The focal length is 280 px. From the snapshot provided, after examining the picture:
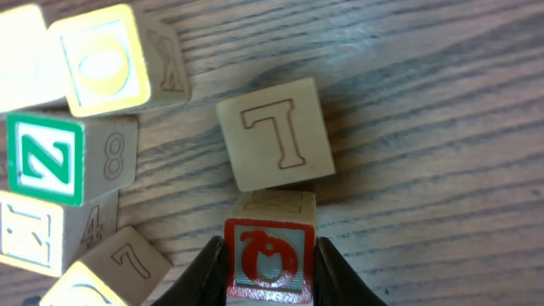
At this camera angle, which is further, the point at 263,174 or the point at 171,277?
the point at 171,277

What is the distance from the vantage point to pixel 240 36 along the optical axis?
0.107 metres

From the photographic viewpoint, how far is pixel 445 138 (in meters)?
0.103

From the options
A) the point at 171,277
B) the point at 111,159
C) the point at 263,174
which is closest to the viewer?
the point at 263,174

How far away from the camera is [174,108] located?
0.116 meters

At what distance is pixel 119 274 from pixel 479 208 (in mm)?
143

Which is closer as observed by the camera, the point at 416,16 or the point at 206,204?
the point at 416,16

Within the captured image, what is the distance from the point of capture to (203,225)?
0.124 meters

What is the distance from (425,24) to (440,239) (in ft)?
0.272

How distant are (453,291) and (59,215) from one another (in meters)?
0.157

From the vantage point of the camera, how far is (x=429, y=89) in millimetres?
101

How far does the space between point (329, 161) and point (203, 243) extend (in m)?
0.075

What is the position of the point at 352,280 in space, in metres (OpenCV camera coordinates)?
(0.019, 0.030, 0.064)

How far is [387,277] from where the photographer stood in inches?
4.57

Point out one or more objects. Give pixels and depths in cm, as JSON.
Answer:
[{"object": "yellow-faced cube", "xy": [101, 59], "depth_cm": 8.4}, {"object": "pale cube", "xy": [274, 134], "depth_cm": 8.2}, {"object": "green-faced cube", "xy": [47, 161], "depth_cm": 9.5}, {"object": "gripped block", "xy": [271, 254], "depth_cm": 8.5}]

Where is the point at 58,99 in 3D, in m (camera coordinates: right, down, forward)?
(-0.069, -0.017, 0.089)

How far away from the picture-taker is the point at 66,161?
0.094 m

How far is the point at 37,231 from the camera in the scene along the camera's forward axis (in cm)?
10.1
